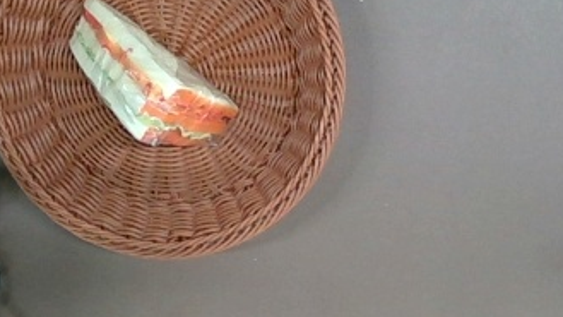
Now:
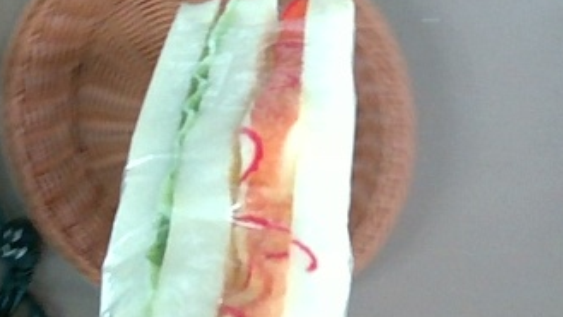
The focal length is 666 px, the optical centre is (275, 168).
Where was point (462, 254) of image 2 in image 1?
[383, 206]
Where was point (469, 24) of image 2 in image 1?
[392, 5]
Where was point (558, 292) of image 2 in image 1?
[462, 241]
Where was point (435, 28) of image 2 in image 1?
[365, 6]
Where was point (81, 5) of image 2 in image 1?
out of view
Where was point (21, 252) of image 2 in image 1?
out of view
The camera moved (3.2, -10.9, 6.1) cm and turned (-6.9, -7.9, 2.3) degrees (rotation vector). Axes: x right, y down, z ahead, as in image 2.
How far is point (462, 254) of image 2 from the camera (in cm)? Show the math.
Match in image 1: (383, 206)
Lens distortion: small
Corrected for the turn = (383, 206) rotated by (6.9, 7.9, -2.3) degrees = (480, 119)
Disparity in y = 119 - 254 = -135 px
Pixels from centre = 119 - 168 = -49 px
Depth = (focal length * move down - pixels from centre * move ahead) / disparity = (666 * (-10.9) - (-49) * 6.1) / (-135) = (-7259.4 - (-298.9)) / (-135) = -6960.5 / (-135) = 51.6 cm
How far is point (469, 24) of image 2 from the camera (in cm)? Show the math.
Match in image 1: (392, 5)
Lens distortion: small
Corrected for the turn = (392, 5) rotated by (6.9, 7.9, -2.3) degrees = (487, -98)
Disparity in y = -98 - 24 = -122 px
Pixels from centre = -98 - 168 = -266 px
Depth = (focal length * move down - pixels from centre * move ahead) / disparity = (666 * (-10.9) - (-266) * 6.1) / (-122) = (-7259.4 - (-1622.6)) / (-122) = -5636.8 / (-122) = 46.2 cm
